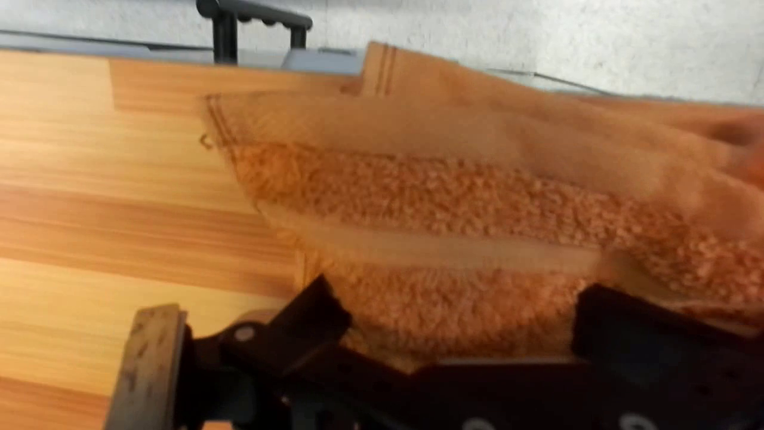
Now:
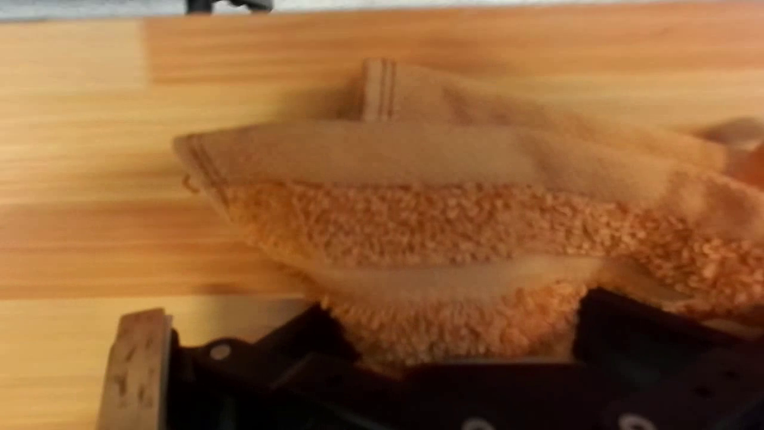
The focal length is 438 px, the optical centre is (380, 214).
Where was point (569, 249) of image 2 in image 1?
moved
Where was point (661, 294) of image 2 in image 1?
moved
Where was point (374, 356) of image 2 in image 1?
on the gripper
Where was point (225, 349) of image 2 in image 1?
on the gripper
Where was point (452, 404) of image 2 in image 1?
on the gripper
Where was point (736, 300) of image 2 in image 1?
moved
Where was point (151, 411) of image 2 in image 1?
on the gripper
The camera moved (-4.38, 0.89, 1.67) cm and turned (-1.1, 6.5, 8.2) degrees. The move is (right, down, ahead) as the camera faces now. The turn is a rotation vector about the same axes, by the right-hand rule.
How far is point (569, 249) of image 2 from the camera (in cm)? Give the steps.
Same point in image 1: it moved, so can't triangulate
Depth by eye ≈ 12.1 cm
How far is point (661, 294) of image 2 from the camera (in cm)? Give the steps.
Same point in image 1: it moved, so can't triangulate
Depth by eye ≈ 12.1 cm
